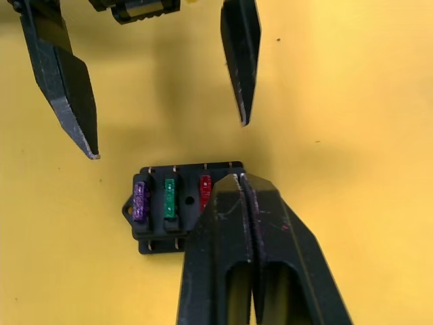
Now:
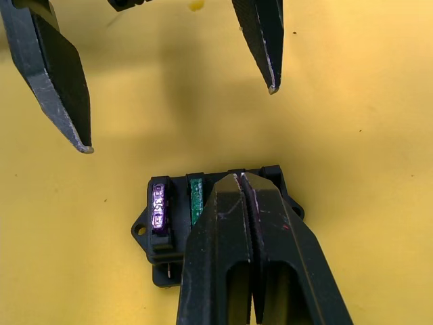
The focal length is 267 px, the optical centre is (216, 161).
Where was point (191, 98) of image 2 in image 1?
[179, 95]
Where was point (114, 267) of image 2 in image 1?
[107, 236]
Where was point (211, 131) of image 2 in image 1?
[194, 128]
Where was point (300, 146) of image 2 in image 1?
[267, 149]
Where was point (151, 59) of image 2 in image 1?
[145, 51]
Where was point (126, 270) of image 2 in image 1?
[117, 239]
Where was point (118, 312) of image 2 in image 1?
[110, 270]
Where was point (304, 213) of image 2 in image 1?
hidden
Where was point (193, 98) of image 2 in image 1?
[181, 95]
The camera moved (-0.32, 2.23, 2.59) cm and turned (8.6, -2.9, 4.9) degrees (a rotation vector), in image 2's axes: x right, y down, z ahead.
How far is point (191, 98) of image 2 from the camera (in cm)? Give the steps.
Match in image 1: (179, 95)
Lens distortion: small
With the camera's turn undone = (179, 95) rotated by (-8.6, 2.9, -4.9) degrees = (190, 139)
Shift in y = 139 − 98 = 41 px
Pixels from centre = 139 − 161 = -22 px
Depth = (focal length × move down − pixels from centre × move ahead) ÷ shift = (267 × 2.23 − (-22) × 2.59) ÷ 41 = (595.41 − (-56.98)) ÷ 41 = 652.39 ÷ 41 = 15.9 cm
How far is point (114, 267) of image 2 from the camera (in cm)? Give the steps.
Match in image 1: (107, 236)
Lens distortion: small
With the camera's turn undone = (107, 236) rotated by (-8.6, 2.9, -4.9) degrees = (125, 289)
Shift in y = 289 − 267 = 22 px
Pixels from centre = 289 − 161 = 128 px
Depth = (focal length × move down − pixels from centre × move ahead) ÷ shift = (267 × 2.23 − 128 × 2.59) ÷ 22 = (595.41 − 331.52) ÷ 22 = 263.89 ÷ 22 = 12.0 cm
